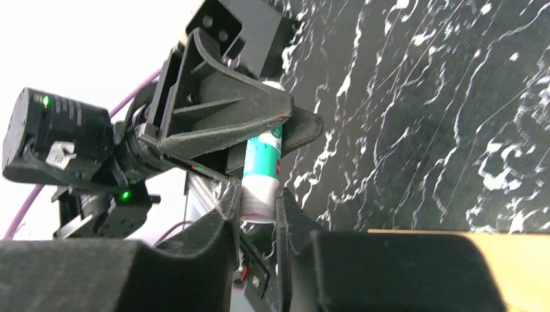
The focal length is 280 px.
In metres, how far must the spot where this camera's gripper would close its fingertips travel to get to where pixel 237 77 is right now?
0.070

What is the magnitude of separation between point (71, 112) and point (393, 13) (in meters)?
0.316

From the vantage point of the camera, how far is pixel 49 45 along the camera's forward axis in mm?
496

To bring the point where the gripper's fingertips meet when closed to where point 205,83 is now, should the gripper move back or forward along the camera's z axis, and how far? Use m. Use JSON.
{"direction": "forward", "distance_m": 0.042}

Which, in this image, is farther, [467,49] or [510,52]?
[467,49]

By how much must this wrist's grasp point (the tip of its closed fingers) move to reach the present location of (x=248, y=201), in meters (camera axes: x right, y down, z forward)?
(-0.005, 0.003, -0.010)

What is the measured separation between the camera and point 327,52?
37.5 cm

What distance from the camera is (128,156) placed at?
0.234m

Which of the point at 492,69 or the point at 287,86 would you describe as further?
the point at 287,86

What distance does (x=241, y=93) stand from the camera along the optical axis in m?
0.165

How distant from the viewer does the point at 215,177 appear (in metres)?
0.205

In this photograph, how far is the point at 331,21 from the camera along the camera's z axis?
36.6 cm

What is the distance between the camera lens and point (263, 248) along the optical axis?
533 millimetres

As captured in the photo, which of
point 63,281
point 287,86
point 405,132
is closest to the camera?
point 63,281

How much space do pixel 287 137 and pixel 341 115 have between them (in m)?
0.216

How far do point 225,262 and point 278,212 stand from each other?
37 mm

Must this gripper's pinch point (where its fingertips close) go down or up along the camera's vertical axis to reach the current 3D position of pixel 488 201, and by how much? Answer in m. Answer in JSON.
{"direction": "down", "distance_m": 0.020}

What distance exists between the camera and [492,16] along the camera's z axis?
23.3 cm

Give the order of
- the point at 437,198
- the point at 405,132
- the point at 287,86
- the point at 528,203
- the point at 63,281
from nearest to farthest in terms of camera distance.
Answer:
the point at 63,281 → the point at 528,203 → the point at 437,198 → the point at 405,132 → the point at 287,86

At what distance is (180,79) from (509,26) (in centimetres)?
26.1

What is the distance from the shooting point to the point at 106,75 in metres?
0.567

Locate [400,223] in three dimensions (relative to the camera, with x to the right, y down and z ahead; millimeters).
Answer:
(139, 72, 312)

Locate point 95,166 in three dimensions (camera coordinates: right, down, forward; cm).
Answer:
(-14.2, 0.6, 22.0)

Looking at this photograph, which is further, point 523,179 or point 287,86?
point 287,86

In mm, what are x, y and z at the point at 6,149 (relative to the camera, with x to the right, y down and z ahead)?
(-189, -7, 195)

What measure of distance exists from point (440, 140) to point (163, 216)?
75.6 cm

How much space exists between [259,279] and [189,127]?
17.66 inches
